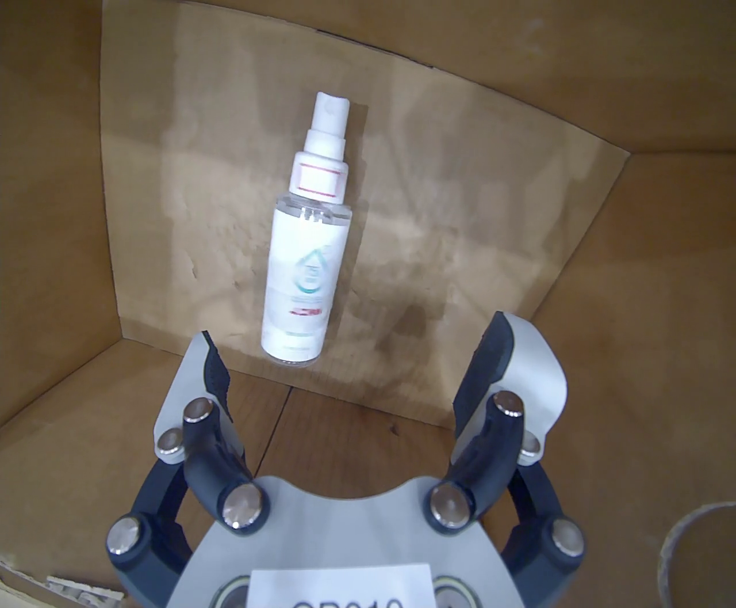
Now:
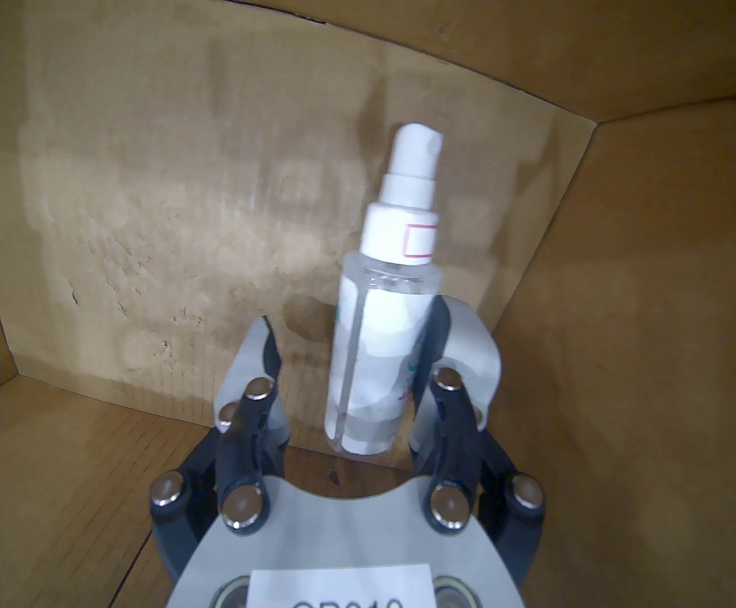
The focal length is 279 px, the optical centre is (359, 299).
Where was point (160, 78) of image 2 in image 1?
[297, 100]
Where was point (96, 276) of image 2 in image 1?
[217, 255]
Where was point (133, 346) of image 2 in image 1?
[238, 314]
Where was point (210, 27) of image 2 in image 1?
[343, 64]
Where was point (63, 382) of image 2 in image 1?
[167, 345]
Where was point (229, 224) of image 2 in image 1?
hidden
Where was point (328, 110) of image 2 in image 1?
[427, 134]
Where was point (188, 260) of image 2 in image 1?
hidden
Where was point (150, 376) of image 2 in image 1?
[248, 341]
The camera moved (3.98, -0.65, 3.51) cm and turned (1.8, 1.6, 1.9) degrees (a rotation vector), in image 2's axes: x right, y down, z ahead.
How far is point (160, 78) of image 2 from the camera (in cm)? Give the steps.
In image 1: (297, 100)
Lens distortion: too large to triangulate
Estimated depth ≈ 10.1 cm
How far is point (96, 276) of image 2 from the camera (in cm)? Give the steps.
In image 1: (217, 255)
Lens distortion: too large to triangulate
Estimated depth ≈ 13.7 cm
